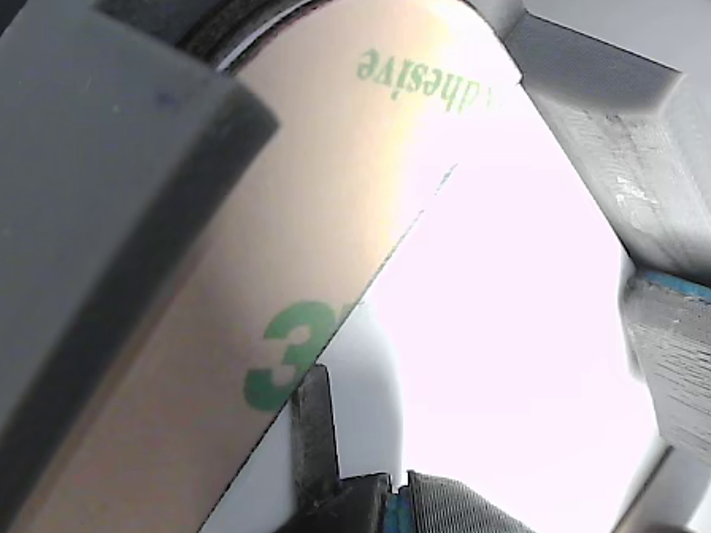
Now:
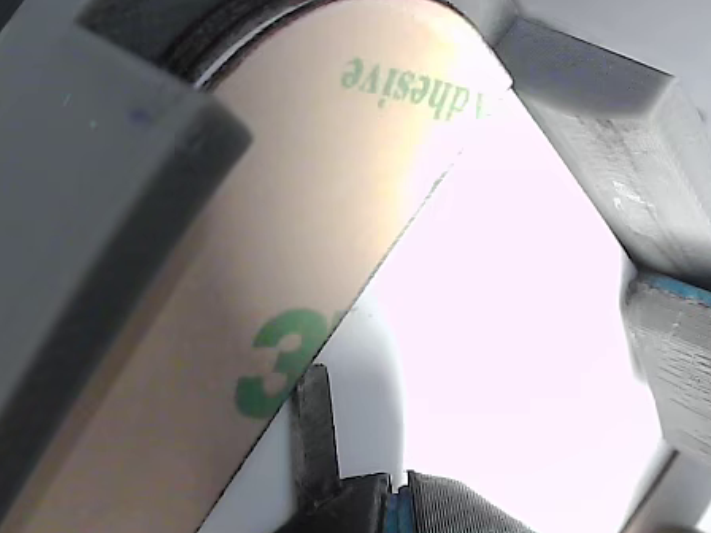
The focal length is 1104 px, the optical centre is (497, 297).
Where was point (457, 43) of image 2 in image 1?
[469, 37]
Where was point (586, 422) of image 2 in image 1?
[583, 419]
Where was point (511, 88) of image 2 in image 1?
[520, 82]
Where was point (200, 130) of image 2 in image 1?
[228, 115]
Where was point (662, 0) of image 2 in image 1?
[641, 4]
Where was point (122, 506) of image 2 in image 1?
[130, 499]
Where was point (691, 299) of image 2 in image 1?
[691, 295]
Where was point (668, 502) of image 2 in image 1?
[660, 500]
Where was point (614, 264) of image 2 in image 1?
[614, 261]
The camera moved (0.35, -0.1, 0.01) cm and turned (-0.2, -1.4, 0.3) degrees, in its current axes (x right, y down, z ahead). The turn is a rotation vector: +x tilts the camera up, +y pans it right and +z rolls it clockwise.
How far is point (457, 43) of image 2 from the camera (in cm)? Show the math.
Same point in image 1: (469, 37)
Lens distortion: too large to triangulate
Estimated depth ≈ 10.2 cm
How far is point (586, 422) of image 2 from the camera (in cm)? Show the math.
Same point in image 1: (583, 419)
Lens distortion: small
Without the rotation = (583, 419) rotated by (0.2, 1.4, -0.3) degrees = (611, 415)
Parallax in x = 611 - 586 = 25 px
Pixels from centre = 611 - 497 = 114 px
Depth = (focal length * move right - pixels from centre * move ahead) / parallax = (1104 * 0.35 - 114 * 0.01) / 25 = (386.4 - 1.14) / 25 = 385.26 / 25 = 15.4 cm
